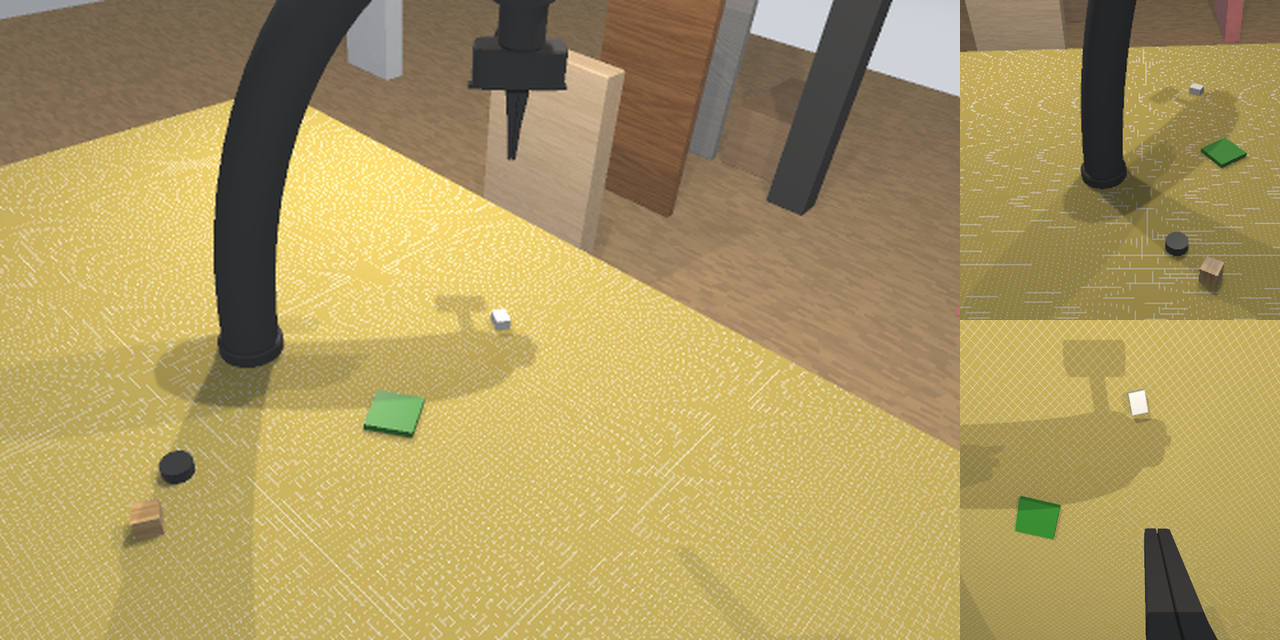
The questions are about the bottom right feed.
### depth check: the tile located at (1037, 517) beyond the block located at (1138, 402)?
yep

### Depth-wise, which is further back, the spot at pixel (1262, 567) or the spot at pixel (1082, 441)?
the spot at pixel (1262, 567)

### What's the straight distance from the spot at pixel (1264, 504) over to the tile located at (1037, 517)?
37.8 cm

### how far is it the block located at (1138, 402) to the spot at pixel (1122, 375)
4.2 cm

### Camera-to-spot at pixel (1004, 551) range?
47.3 cm

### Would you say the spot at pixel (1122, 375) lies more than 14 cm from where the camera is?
yep

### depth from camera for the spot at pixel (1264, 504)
43.6 cm

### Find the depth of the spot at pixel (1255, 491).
42.6 cm

